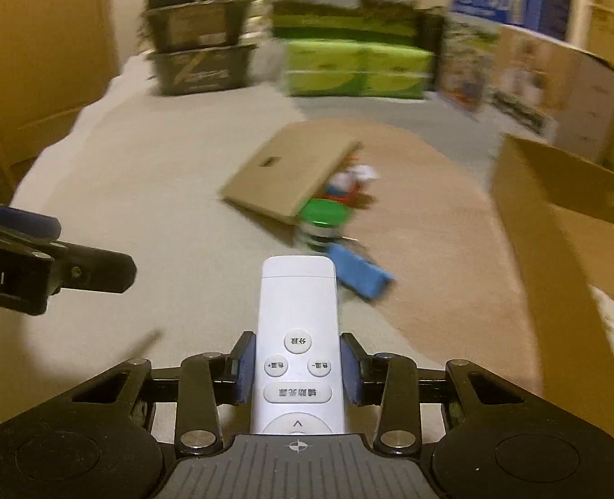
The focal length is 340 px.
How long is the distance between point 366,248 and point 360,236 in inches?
0.53

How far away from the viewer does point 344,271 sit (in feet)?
0.68

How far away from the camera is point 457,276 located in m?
0.22

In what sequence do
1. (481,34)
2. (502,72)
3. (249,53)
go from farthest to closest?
(249,53)
(481,34)
(502,72)

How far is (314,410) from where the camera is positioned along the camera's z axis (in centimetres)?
10.9

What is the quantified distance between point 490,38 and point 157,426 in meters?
0.62

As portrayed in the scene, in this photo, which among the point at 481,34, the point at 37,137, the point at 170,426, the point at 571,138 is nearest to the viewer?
the point at 170,426

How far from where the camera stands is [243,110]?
459 millimetres

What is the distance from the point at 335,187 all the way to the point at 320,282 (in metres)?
0.11

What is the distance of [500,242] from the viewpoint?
0.26 m

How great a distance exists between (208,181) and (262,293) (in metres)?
0.19

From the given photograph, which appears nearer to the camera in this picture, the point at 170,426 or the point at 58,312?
the point at 170,426

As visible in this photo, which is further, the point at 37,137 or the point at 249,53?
the point at 37,137

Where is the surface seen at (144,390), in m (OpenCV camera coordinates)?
(-0.040, 0.035, 0.073)

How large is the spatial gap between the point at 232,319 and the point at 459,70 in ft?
1.91

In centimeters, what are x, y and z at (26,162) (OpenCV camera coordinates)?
(-160.4, -51.6, 141.8)

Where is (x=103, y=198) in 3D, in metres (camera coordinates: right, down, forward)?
(-0.193, -0.050, 0.281)

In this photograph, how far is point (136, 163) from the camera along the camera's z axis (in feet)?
1.09

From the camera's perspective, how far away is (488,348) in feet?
0.58

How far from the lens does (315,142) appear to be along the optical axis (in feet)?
0.86

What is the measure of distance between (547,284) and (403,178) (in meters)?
0.18

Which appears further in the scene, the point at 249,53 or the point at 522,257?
the point at 249,53

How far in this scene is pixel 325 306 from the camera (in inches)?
5.58
